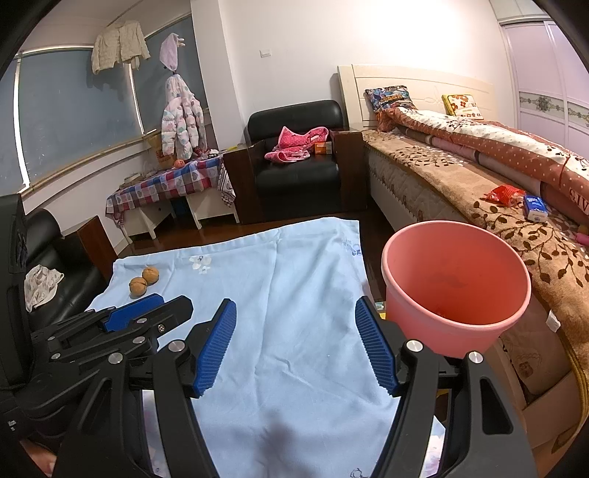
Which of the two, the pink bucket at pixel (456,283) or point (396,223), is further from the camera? Point (396,223)
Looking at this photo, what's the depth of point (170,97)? 135.2 cm
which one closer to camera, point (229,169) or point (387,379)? Point (387,379)
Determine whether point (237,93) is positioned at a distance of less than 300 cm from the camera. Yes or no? Yes
